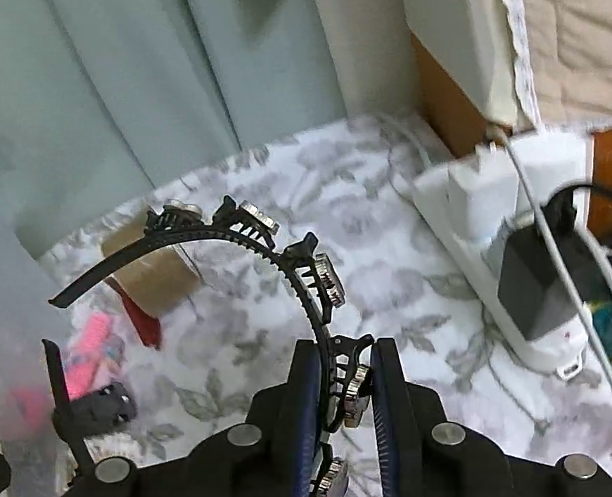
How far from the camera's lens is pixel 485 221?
267 millimetres

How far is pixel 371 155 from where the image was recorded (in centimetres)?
42.7

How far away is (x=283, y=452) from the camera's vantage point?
0.075 m

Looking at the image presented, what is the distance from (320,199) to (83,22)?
28.4cm

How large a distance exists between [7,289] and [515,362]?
16.42 inches

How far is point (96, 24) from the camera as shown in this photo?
1.056 ft

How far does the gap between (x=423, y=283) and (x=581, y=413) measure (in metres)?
0.147

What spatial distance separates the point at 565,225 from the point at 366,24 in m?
0.314

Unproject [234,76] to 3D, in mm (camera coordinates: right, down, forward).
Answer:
(-74, -172, 408)

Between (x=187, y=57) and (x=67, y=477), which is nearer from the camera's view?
(x=67, y=477)

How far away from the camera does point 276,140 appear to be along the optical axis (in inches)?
19.18

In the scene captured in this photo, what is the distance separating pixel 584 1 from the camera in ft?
0.641

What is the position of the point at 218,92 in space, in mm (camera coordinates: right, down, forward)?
(-93, -161, 425)

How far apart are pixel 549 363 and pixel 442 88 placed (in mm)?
251

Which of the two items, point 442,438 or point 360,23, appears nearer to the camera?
point 442,438

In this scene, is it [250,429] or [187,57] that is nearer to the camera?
[250,429]

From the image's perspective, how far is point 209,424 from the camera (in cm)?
29.0

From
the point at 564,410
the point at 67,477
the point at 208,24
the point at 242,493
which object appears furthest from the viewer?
the point at 208,24

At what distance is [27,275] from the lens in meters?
0.367

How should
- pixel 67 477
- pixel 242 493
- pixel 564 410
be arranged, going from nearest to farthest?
pixel 242 493 < pixel 564 410 < pixel 67 477

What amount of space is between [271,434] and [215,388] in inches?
9.72

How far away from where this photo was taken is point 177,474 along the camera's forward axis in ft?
0.229

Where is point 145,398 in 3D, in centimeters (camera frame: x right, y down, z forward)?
(-13.3, 12.3, 32.3)
